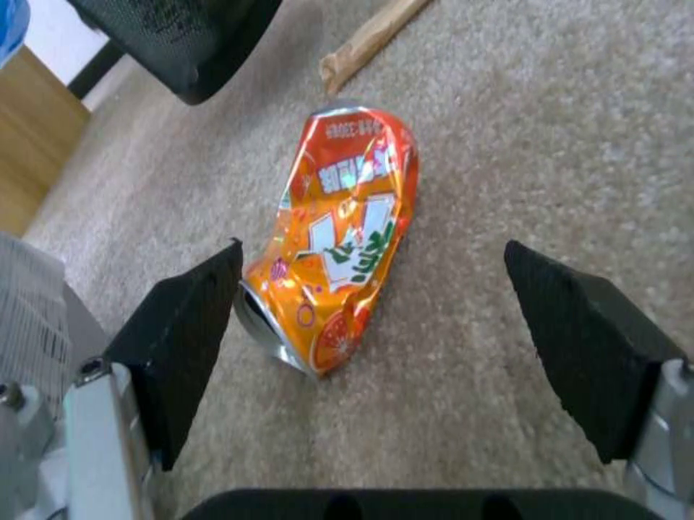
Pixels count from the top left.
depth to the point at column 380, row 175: 16.5 cm
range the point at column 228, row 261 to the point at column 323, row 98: 21.9 cm
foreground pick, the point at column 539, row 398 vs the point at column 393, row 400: the point at column 539, row 398
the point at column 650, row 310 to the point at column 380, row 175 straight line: 11.0 cm
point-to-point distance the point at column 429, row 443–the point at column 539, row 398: 4.3 cm
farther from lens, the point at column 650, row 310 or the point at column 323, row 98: the point at column 323, row 98
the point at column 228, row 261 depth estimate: 11.7 cm
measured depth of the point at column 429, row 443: 14.1 cm
